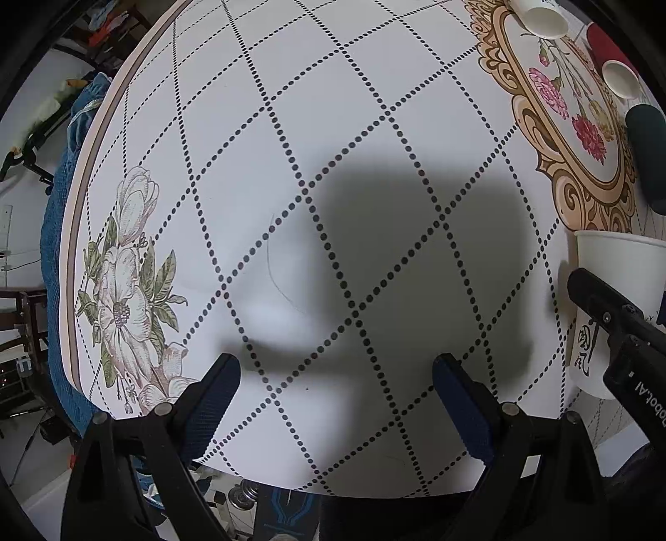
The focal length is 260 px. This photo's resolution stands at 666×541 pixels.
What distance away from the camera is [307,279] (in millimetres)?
134

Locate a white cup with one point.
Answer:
(541, 16)

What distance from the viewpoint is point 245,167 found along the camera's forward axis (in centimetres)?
13.2

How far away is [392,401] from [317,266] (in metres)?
0.090

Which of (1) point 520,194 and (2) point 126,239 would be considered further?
(2) point 126,239

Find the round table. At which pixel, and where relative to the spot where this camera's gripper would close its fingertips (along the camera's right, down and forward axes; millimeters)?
(333, 145), offset (-1, -111, -3)

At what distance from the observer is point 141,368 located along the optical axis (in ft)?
0.487

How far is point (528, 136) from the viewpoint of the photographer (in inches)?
4.63

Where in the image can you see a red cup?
(612, 62)

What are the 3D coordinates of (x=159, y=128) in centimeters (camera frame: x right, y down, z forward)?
(-13.5, -11.9, 13.5)

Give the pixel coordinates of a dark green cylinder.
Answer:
(649,141)

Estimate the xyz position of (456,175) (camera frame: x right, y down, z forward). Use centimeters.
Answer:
(6.9, -6.1, 12.5)

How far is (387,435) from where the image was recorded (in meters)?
0.137

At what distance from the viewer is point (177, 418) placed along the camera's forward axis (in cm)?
6.1

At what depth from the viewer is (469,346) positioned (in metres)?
0.130

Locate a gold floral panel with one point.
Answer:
(570, 116)

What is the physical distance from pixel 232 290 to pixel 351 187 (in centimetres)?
8.7

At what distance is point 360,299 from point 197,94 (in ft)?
0.628

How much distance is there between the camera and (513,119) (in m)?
0.118

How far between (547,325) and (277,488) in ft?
0.775
